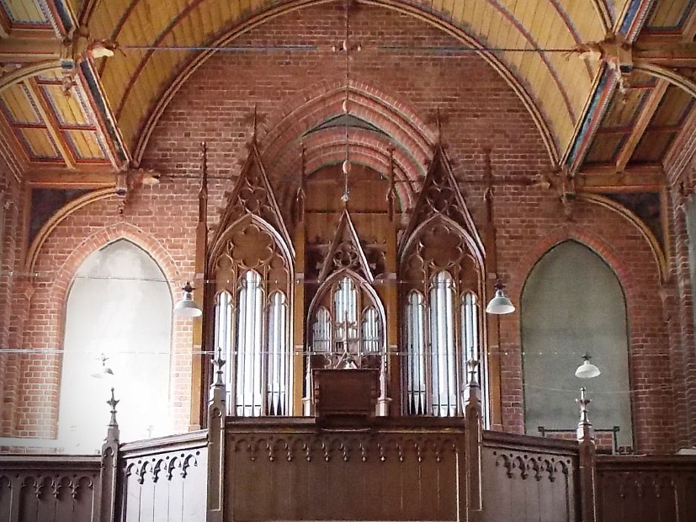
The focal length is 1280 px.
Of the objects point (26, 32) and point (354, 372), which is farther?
point (26, 32)

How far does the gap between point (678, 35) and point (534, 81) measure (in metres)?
4.13

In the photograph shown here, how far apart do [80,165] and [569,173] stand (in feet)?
23.4

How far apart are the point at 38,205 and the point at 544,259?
24.5 ft

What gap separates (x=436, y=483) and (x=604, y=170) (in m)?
8.33

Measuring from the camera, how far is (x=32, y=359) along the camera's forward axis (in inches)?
711

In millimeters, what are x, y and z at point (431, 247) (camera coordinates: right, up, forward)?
(1213, 202, 18696)

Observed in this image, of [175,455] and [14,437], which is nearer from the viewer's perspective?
[175,455]

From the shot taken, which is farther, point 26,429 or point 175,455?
point 26,429

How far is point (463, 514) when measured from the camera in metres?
11.7

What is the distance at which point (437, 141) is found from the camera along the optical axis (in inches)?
753

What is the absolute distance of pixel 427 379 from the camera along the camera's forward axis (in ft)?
58.8

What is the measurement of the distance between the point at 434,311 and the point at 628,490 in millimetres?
6263

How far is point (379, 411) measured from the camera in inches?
671

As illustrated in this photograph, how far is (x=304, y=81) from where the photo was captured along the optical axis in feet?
63.9

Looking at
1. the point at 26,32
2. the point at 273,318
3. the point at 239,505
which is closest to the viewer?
the point at 239,505

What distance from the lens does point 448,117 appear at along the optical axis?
63.6 feet

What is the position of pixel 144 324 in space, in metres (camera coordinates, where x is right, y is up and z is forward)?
(-2.92, -0.91, 18.37)

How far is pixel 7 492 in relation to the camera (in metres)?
12.3

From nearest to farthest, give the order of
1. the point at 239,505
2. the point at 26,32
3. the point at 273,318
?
the point at 239,505 → the point at 26,32 → the point at 273,318

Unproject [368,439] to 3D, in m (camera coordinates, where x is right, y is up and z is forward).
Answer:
(0.19, -1.66, 11.93)

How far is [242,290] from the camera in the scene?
18365 millimetres

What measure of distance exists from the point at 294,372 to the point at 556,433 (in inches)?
148
